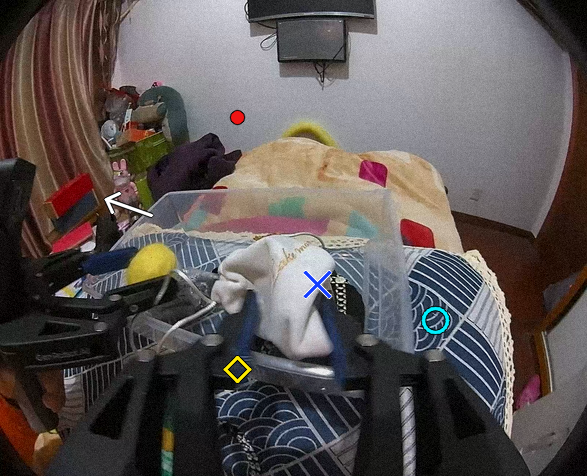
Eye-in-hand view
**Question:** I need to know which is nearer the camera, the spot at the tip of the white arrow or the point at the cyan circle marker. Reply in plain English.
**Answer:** In the depth comparison of the spot at the tip of the white arrow and the point at the cyan circle marker, the closer one is the point at the cyan circle marker.

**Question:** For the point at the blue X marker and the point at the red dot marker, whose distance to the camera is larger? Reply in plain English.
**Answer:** Depth comparison of the point at the blue X marker and the point at the red dot marker: the farther is the point at the red dot marker.

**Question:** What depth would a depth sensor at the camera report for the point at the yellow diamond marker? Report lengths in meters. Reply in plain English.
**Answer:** The range from the camera to the point at the yellow diamond marker is 0.065 m.

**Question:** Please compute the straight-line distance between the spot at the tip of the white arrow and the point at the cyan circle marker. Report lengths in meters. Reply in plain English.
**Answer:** Taking depth into account, the spot at the tip of the white arrow and the point at the cyan circle marker are 1.901 m apart.

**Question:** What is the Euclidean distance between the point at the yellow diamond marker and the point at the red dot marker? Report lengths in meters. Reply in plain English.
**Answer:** The direct distance between the point at the yellow diamond marker and the point at the red dot marker works out to 1.610 m.

